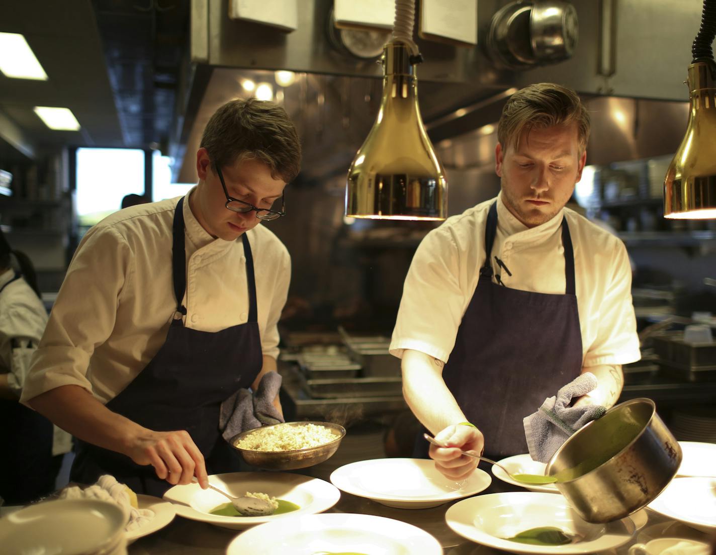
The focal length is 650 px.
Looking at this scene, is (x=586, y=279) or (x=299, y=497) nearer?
(x=299, y=497)

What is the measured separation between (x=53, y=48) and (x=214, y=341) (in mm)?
2277

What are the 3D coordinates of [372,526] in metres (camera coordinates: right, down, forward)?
(0.03, 0.47, 1.22)

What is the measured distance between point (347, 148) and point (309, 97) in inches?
33.3

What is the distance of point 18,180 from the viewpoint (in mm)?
6543

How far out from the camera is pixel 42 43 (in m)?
3.12

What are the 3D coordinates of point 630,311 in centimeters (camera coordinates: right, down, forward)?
(78, 10, 187)

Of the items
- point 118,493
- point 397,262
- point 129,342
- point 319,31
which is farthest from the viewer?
point 397,262

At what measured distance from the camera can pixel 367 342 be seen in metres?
3.75

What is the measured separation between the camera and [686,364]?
3.16 meters

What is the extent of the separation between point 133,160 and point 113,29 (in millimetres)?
3239

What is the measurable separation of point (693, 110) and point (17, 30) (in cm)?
283

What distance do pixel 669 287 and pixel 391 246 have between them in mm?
2727

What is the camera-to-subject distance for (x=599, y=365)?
6.11ft

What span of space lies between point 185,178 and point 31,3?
1.85 metres

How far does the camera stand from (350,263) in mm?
4883

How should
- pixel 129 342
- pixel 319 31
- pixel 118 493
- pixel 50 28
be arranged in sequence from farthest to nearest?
pixel 50 28
pixel 319 31
pixel 129 342
pixel 118 493

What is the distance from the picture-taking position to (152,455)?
1.31m

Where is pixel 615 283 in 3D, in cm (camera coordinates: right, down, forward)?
(74, 2, 188)

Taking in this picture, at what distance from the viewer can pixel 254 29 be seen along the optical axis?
2.25 metres

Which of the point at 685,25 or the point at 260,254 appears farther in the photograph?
the point at 685,25

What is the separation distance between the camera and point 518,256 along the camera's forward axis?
1876mm

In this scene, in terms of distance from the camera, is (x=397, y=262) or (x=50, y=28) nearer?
(x=50, y=28)
